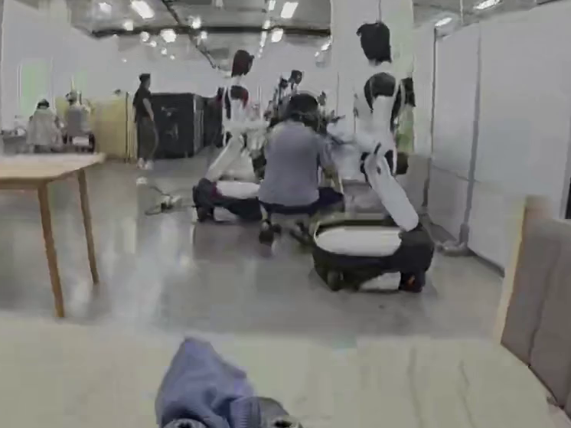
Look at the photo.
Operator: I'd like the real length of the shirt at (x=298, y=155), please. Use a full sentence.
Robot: In real life, the shirt at (x=298, y=155) is about 0.59 meters long.
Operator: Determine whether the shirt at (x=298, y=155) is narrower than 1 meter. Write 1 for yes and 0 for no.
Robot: 1
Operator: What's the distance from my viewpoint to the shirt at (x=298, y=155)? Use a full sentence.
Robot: The range from the camera to the shirt at (x=298, y=155) is 2.96 meters.
